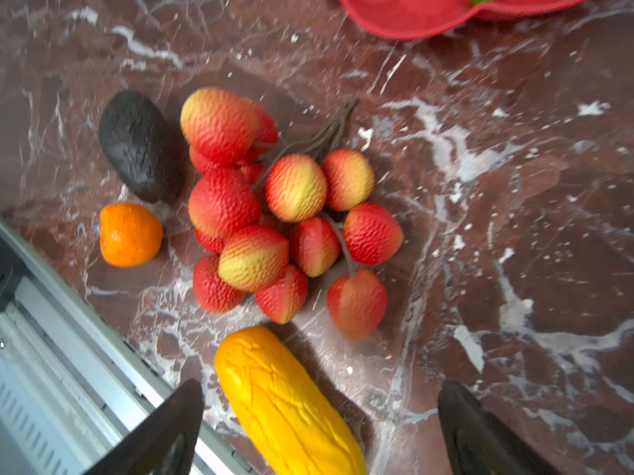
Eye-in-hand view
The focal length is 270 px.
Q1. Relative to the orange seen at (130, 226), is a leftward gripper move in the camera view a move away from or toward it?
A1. Toward

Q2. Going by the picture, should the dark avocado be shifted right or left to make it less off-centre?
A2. Right

